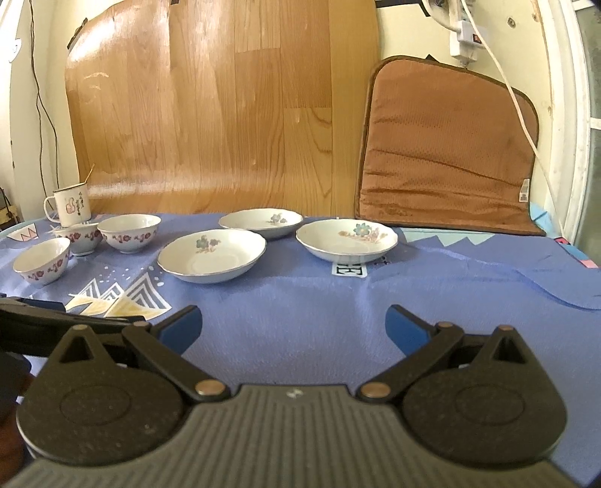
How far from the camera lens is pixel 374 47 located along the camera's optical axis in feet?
1.284

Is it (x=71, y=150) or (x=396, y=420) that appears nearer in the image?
(x=396, y=420)

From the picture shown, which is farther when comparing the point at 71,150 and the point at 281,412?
the point at 71,150

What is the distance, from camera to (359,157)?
479 millimetres

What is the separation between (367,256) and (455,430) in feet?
0.799

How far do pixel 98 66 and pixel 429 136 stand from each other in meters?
0.749

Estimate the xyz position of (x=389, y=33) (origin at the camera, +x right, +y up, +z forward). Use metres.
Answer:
(0.175, 0.374, 0.379)

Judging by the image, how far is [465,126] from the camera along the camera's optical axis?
400mm

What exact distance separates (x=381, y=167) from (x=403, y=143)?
5.9cm

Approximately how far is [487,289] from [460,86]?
37.5cm

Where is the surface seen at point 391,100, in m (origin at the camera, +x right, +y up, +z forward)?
(0.170, 0.241, 0.416)

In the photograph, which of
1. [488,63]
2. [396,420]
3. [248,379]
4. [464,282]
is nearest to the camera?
[396,420]

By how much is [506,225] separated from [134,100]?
78.6 centimetres

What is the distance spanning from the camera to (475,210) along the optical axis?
0.436 meters

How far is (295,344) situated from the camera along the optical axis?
0.181m

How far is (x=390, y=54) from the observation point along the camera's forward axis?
0.396 metres

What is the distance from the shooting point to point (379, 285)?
0.242 metres

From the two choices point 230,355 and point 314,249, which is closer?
point 230,355

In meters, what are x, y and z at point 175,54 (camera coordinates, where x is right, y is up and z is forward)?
(-0.238, 0.381, 0.445)

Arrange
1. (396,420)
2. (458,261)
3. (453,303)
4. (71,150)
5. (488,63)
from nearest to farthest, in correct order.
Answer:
1. (396,420)
2. (453,303)
3. (458,261)
4. (488,63)
5. (71,150)

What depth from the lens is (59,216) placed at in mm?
463

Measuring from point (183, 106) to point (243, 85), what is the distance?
5.36 inches

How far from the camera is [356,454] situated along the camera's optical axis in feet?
0.121
